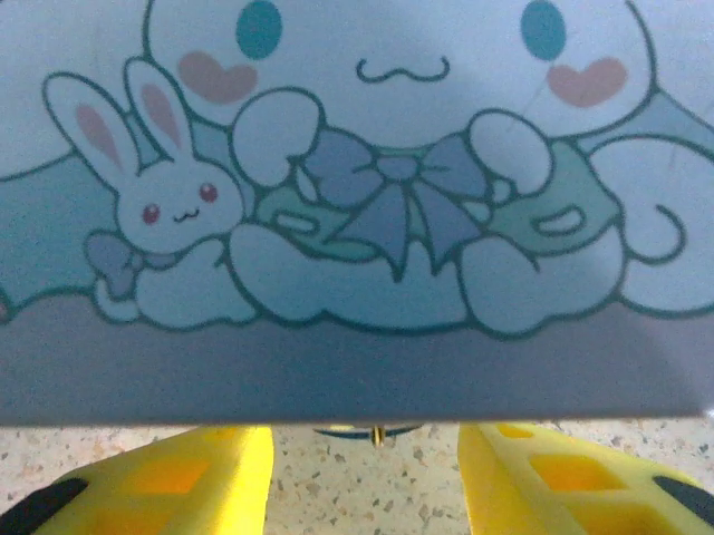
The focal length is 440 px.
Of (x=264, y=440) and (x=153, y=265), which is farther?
(x=264, y=440)

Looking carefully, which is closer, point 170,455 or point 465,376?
point 465,376

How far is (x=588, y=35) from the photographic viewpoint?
46 millimetres

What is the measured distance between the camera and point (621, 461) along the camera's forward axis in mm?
68

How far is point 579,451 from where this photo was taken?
0.07 metres

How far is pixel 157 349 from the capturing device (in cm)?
5.0

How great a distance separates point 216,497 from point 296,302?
3.5 centimetres

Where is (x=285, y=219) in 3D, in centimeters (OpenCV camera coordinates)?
(-0.8, -0.5, 4.9)

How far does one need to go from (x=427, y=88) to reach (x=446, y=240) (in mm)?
17

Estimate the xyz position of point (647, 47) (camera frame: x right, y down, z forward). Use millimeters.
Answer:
(31, -23, 46)

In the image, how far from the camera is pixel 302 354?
0.163 feet

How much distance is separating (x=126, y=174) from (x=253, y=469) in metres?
0.06

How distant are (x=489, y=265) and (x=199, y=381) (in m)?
0.04

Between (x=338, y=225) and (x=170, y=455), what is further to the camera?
(x=170, y=455)

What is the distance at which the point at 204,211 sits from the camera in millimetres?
49

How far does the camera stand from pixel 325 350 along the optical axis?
50mm

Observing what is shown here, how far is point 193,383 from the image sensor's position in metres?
0.05
